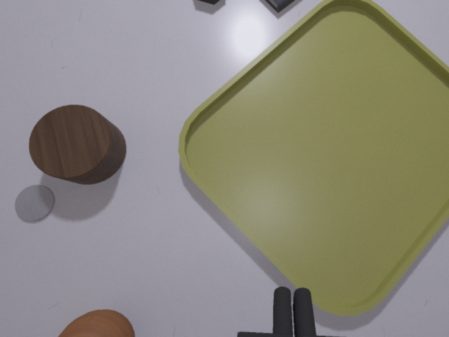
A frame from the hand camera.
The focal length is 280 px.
Is the cylinder higher or lower than the gripper's aim point in the wrist camera, and by what distance? No need to be exact. Spell it out. Up three centimetres.
how far r the fingers from the coin
No need to be exact. Spell it out. Nineteen centimetres.
Tell me the along-axis distance from the gripper's tips to the cylinder. No need to be exact. Spell it out. Nine centimetres.
Estimate how far the cylinder sits to the left or right of the gripper tips. No need to be exact. Spell it out. Left thirteen centimetres.
how far forward along the tool axis is the tray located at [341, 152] relative to the finger tips
No need to be exact. Spell it out. Thirteen centimetres.
Would you need to slide right to line up with the tray? Yes.
